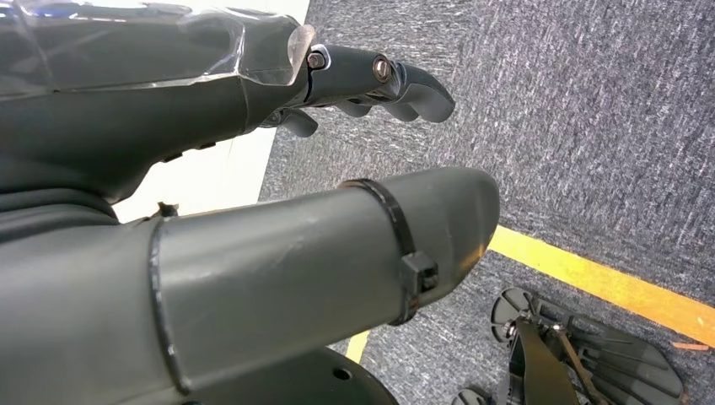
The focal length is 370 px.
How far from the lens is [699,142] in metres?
0.448

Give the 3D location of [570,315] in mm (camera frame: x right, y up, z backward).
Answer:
(302, -157, -513)

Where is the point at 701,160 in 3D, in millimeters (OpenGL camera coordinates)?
(424, 55, -444)

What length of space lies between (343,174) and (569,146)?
0.504 meters

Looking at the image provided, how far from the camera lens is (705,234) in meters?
0.437

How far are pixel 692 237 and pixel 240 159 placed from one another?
1064 mm

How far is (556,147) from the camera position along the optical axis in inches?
22.29

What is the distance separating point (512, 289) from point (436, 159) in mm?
283

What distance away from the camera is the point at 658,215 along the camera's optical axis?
469 mm

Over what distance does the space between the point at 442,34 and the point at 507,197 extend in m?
0.363

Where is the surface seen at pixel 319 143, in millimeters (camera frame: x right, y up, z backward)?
(-101, 168, -985)

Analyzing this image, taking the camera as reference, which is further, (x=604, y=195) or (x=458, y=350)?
(x=458, y=350)

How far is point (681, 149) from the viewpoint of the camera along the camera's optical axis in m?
0.459

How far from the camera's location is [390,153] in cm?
81.2

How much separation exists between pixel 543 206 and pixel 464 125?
21.2 cm

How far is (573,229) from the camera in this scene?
53.9cm

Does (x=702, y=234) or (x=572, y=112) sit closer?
(x=702, y=234)

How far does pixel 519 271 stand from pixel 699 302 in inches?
8.43

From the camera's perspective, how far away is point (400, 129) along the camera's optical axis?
0.796m

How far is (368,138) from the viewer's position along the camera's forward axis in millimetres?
861
